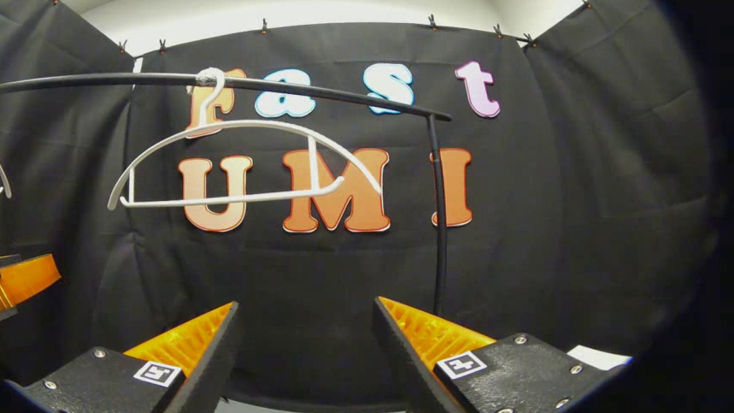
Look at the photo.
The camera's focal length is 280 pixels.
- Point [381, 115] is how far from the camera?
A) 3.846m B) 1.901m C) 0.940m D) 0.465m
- C
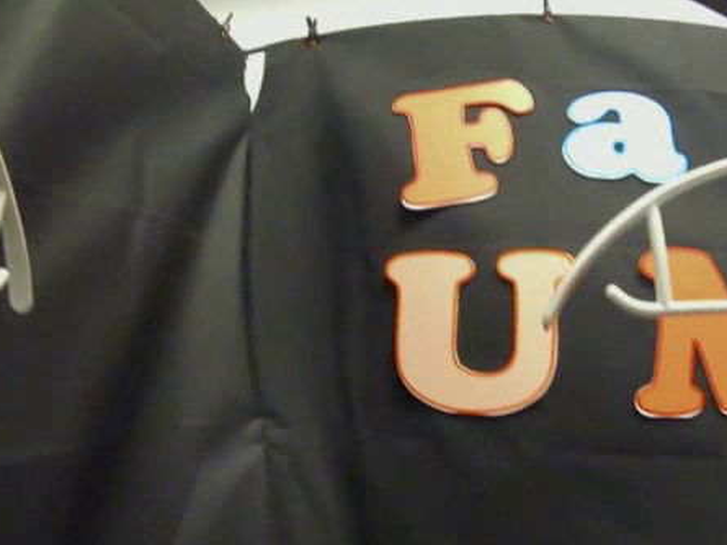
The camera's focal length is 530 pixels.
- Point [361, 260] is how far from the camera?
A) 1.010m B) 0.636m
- A
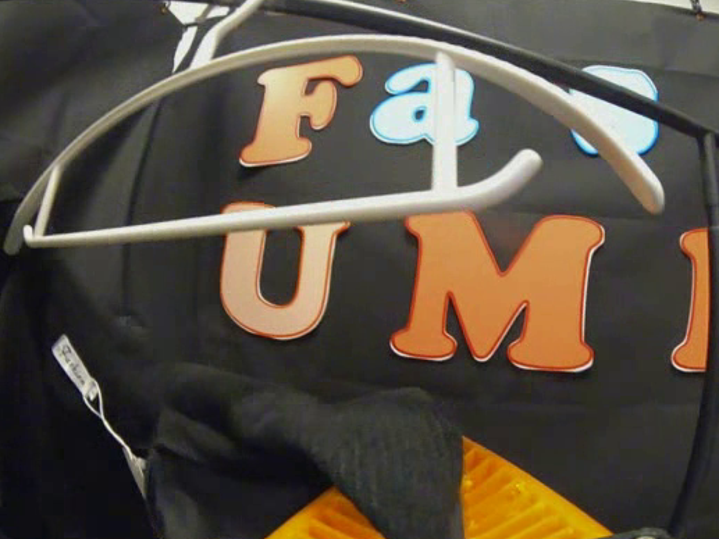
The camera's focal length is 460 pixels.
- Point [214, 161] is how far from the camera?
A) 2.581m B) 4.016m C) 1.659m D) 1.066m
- D
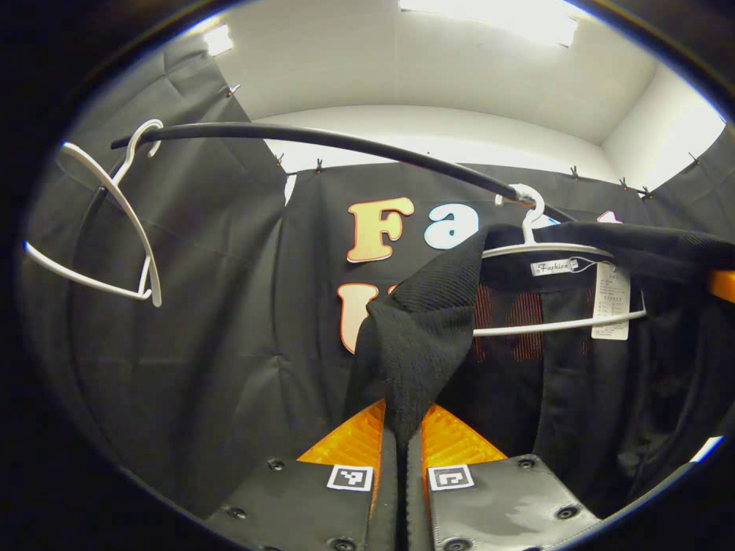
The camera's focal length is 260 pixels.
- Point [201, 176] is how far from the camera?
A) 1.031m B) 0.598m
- B
